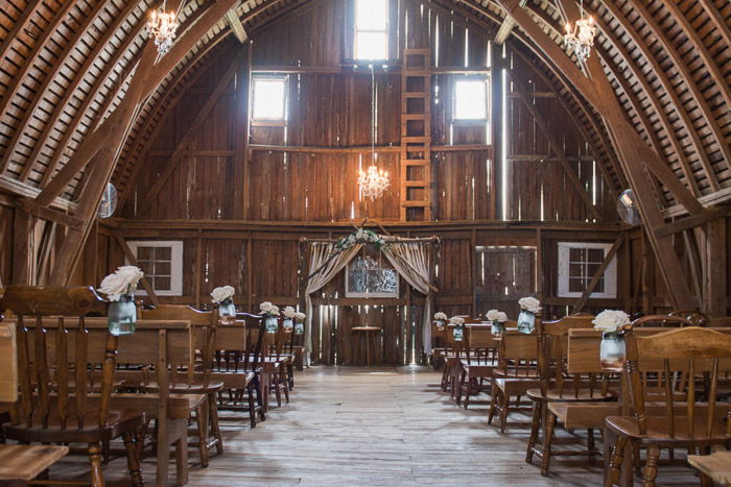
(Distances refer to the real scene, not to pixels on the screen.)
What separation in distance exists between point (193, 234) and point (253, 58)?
157 inches

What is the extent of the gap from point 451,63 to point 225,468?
36.3ft

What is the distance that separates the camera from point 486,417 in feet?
22.1

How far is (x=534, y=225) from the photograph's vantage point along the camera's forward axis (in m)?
12.9

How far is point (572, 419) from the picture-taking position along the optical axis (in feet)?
12.7

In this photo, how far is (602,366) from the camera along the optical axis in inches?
146

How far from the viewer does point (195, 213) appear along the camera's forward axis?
1334 centimetres

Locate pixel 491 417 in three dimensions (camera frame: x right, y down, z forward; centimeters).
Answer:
(123, 171, 627)

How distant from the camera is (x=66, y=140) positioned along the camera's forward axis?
9930 millimetres

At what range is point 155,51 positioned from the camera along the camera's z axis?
9.10 m

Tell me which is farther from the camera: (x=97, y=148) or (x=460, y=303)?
(x=460, y=303)

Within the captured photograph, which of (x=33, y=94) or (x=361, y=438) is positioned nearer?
(x=361, y=438)

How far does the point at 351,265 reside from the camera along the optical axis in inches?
514

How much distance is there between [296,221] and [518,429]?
26.3 ft

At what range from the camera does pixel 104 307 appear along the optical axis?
3029mm

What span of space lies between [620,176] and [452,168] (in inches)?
132

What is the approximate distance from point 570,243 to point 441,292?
9.30 feet

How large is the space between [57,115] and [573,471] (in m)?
8.50

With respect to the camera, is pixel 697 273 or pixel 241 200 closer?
pixel 697 273

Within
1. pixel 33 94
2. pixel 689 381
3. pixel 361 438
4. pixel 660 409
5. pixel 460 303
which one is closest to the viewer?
pixel 689 381

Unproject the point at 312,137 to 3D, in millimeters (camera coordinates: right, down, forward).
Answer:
(-1123, -2269, 13641)

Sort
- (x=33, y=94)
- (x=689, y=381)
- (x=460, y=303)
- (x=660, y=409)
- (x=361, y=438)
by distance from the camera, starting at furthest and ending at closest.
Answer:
(x=460, y=303)
(x=33, y=94)
(x=361, y=438)
(x=660, y=409)
(x=689, y=381)

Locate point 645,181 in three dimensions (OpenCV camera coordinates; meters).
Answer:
(3.88, -0.85, 8.86)
